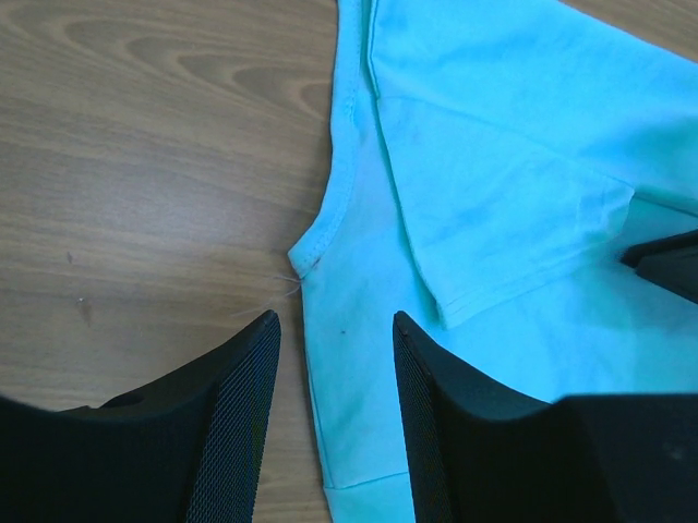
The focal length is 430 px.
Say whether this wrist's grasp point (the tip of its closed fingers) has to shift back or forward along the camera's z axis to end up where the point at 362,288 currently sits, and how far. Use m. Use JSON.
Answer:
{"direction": "forward", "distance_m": 0.094}

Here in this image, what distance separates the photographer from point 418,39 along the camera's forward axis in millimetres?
252

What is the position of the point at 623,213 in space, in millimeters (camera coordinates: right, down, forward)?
(187, -37, 292)

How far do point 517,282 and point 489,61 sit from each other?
0.142m

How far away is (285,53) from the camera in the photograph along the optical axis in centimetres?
23.0

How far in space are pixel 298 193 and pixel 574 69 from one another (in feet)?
0.689

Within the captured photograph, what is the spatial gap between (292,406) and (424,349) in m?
0.149

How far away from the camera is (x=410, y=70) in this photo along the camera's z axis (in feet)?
0.822

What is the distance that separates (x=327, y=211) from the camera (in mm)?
233

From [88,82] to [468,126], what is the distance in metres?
0.208

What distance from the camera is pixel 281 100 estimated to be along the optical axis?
9.05 inches

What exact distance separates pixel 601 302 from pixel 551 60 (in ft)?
0.555

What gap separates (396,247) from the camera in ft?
0.814

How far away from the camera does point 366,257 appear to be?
243mm

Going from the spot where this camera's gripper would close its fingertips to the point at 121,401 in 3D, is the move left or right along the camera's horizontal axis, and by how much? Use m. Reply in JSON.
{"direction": "left", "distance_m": 0.034}

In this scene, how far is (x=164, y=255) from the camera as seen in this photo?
0.699ft

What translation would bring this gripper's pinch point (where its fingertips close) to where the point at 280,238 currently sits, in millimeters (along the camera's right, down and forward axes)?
(-32, -34, 82)

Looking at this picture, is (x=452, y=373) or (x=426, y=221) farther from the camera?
(x=426, y=221)

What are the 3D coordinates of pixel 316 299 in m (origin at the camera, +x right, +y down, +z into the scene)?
(-0.019, 0.018, 0.233)

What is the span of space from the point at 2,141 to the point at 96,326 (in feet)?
0.307

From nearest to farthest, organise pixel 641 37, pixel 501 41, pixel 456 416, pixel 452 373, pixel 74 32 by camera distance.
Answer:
pixel 456 416
pixel 452 373
pixel 74 32
pixel 501 41
pixel 641 37

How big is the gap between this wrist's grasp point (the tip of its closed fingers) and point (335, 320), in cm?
8.8

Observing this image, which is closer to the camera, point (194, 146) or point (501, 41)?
point (194, 146)

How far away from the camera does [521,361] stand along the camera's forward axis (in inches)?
10.92

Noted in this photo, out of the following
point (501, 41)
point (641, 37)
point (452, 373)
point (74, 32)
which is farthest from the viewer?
point (641, 37)

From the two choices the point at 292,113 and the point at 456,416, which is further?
the point at 292,113

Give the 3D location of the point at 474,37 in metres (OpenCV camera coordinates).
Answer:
(0.077, -0.143, 0.264)
